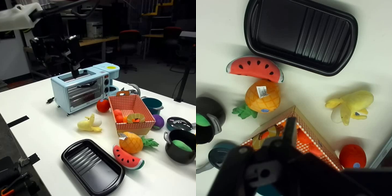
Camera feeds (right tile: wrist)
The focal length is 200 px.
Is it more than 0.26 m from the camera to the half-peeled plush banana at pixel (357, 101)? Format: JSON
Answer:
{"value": true}
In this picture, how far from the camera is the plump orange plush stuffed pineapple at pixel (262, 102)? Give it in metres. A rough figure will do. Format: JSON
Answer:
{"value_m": 0.48}
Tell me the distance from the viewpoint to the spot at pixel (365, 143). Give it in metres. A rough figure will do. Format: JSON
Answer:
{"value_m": 0.62}
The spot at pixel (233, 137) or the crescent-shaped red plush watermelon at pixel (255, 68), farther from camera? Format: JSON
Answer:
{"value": "spot at pixel (233, 137)"}
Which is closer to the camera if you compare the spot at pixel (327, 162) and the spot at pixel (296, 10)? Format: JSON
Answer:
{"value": "spot at pixel (296, 10)"}
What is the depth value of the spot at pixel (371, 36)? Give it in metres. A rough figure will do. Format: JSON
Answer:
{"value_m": 0.46}
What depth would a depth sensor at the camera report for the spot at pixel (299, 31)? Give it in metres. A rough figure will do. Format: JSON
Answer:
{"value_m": 0.47}
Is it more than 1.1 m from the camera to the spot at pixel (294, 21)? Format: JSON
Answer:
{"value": false}
